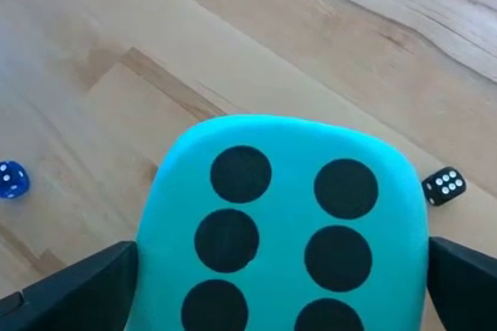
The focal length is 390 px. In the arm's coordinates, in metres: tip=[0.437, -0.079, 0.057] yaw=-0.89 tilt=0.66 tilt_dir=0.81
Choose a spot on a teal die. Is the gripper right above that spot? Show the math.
Teal die: at (279, 264)
Going straight down, the gripper lands at: (290, 262)
Error right in the image ≈ -0.003 m
Error up in the image ≈ -0.002 m
Image right, in the arm's axes = (cos(yaw), sin(yaw)) = (cos(-0.89), sin(-0.89)) = (0.629, -0.777)
Image up, in the arm's axes = (-sin(yaw), cos(yaw)) = (0.777, 0.629)
Move = error right × image right + error up × image up = -0.003 × (0.629, -0.777) + (-0.002) × (0.777, 0.629) = (-0.003, 0.001) m
New position = tip + move = (0.437, -0.079) + (-0.003, 0.001) = (0.434, -0.078) m
Distance to move = √((-0.003)² + 0.001²) = 0.003 m
Lined up (within 0.02 m)? 0.003 < 0.02, so yes
